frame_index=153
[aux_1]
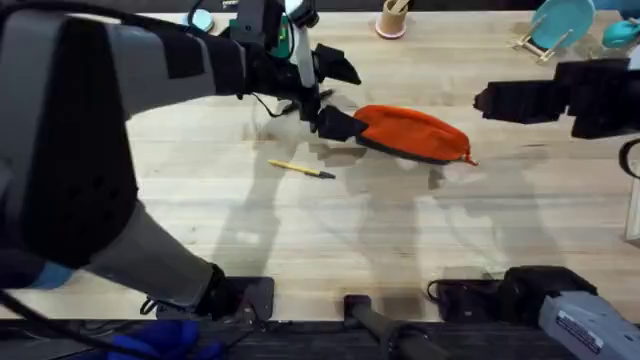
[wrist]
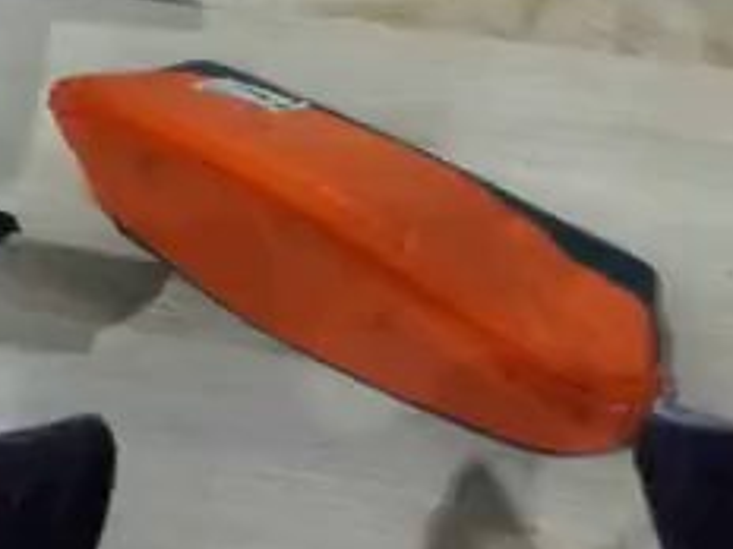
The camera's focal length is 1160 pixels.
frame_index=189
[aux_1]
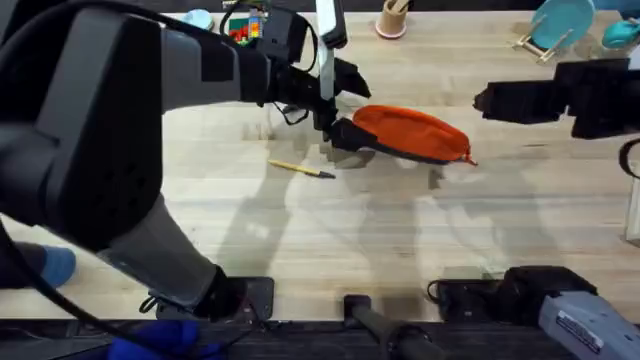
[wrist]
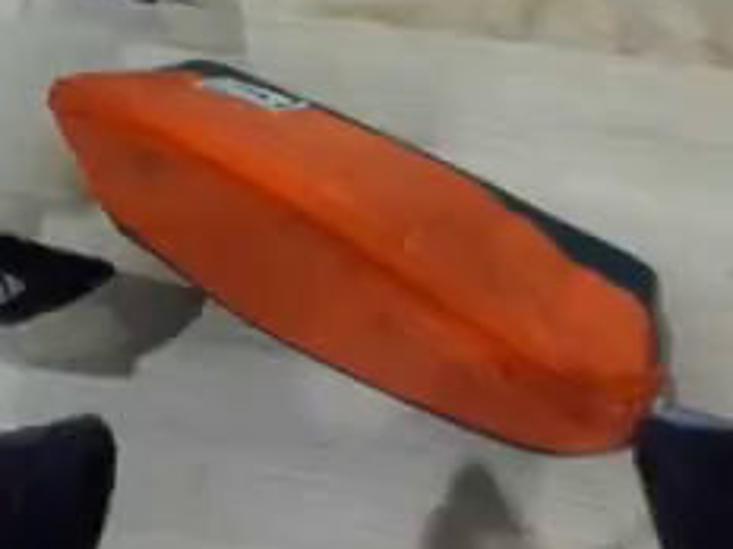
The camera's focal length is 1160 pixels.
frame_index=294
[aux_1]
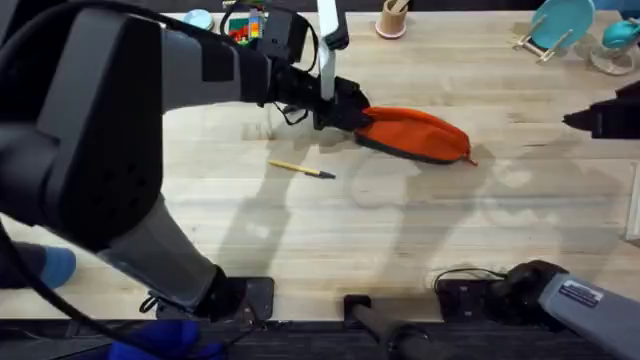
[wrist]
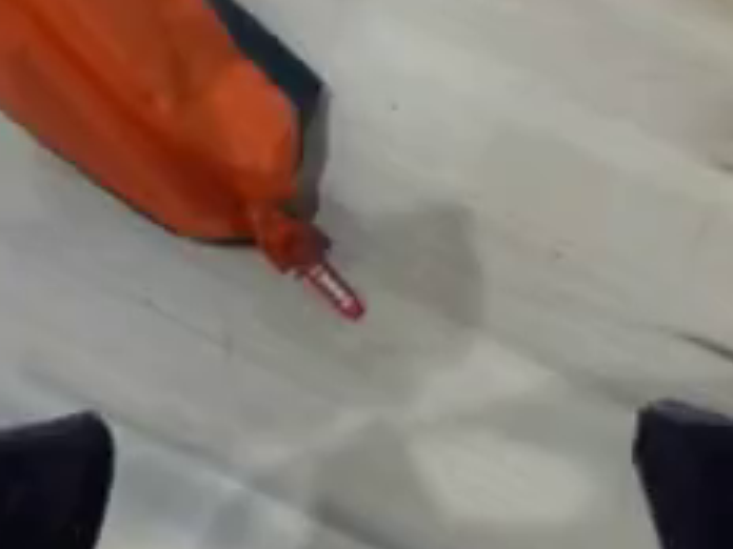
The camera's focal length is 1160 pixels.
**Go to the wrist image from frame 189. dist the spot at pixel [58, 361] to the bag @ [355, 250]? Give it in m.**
The distance from the spot at pixel [58, 361] to the bag @ [355, 250] is 0.171 m.

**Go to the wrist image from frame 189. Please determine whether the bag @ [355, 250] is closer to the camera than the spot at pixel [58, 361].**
yes

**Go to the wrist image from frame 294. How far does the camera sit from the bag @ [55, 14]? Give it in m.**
The estimated depth of the bag @ [55, 14] from the camera is 0.347 m.

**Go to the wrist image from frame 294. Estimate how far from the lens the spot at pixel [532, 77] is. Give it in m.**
The spot at pixel [532, 77] is at a depth of 0.428 m.

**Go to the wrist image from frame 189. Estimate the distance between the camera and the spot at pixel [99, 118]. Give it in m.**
The camera's distance to the spot at pixel [99, 118] comes out to 0.387 m.

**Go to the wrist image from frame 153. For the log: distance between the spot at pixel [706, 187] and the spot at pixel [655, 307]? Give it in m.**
The actual distance between the spot at pixel [706, 187] and the spot at pixel [655, 307] is close to 0.051 m.

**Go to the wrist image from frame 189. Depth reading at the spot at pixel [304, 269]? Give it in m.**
From where the picture was taken, the spot at pixel [304, 269] is about 0.378 m away.

